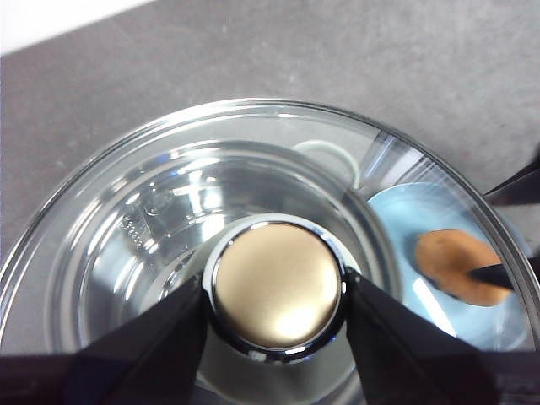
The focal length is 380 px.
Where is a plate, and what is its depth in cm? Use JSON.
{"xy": [396, 212], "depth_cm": 45.9}
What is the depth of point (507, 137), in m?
0.542
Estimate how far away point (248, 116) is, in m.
0.192
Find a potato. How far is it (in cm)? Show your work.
Pixel: (456, 263)
Opposite edges: (450, 293), (476, 239)
Apparent span = √((476 − 450)² + (293 − 239)²) = 60 px
Actual span ≈ 6.1 cm
Distance = focal length × actual span / apparent span = 380 × 6.1 / 60 = 38.6 cm
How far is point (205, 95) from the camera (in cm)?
53.8
